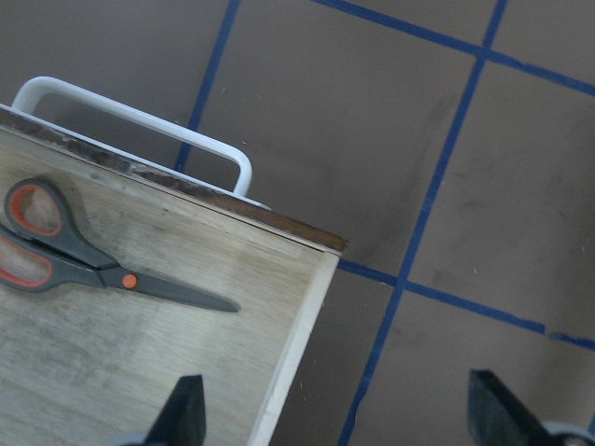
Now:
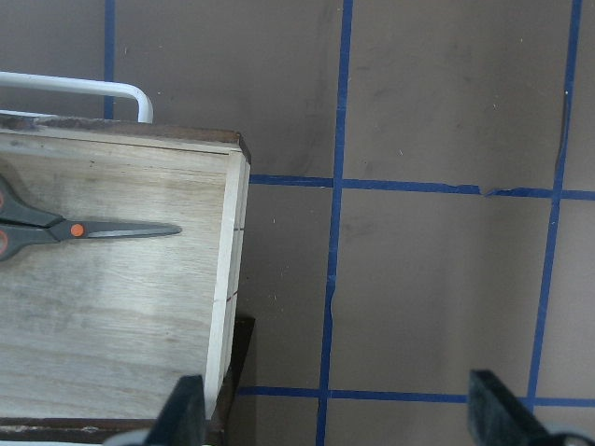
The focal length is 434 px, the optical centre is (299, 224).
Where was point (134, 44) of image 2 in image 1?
[233, 85]
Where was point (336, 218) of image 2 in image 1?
[389, 319]
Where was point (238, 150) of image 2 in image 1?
[338, 255]
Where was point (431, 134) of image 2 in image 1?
[510, 260]
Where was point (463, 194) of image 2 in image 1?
[527, 330]
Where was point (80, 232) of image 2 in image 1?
[132, 285]
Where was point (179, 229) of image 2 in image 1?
[238, 308]
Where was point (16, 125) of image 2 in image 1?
[105, 161]
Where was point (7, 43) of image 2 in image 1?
[101, 47]
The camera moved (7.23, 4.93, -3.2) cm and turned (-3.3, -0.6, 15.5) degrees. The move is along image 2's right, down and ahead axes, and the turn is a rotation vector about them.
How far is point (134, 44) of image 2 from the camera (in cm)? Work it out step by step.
Match in image 1: (233, 85)
Lens distortion: small
Without the rotation = (233, 85) rotated by (3.3, 0.6, -15.5) degrees = (198, 80)
Disparity in x = 198 - 134 = 64 px
Pixels from centre = 198 - 299 = -101 px
Depth = (focal length * move right - pixels from centre * move ahead) / disparity = (434 * 7.23 - (-101) * (-3.2)) / 64 = (3137.82 - 323.2) / 64 = 2814.62 / 64 = 44.0 cm
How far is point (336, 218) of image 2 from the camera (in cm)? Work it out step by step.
Match in image 1: (389, 319)
Lens distortion: small
Without the rotation = (389, 319) rotated by (3.3, 0.6, -15.5) degrees = (411, 266)
Disparity in x = 411 - 336 = 75 px
Pixels from centre = 411 - 299 = 112 px
Depth = (focal length * move right - pixels from centre * move ahead) / disparity = (434 * 7.23 - 112 * (-3.2)) / 75 = (3137.82 - (-358.4)) / 75 = 3496.22 / 75 = 46.6 cm
